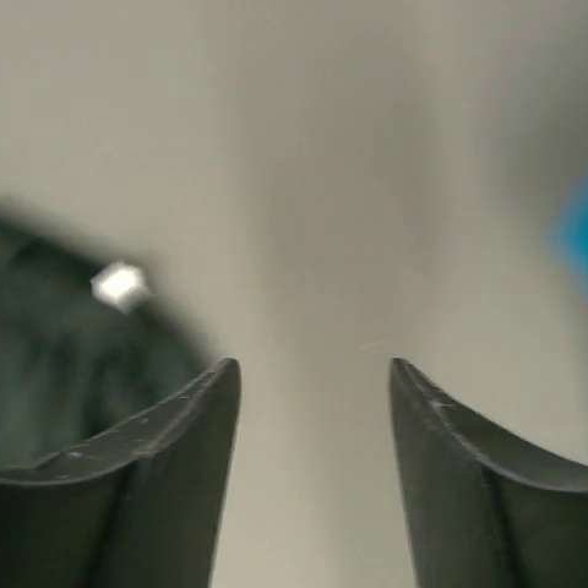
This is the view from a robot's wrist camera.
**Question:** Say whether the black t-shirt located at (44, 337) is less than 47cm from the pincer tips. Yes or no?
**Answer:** Yes

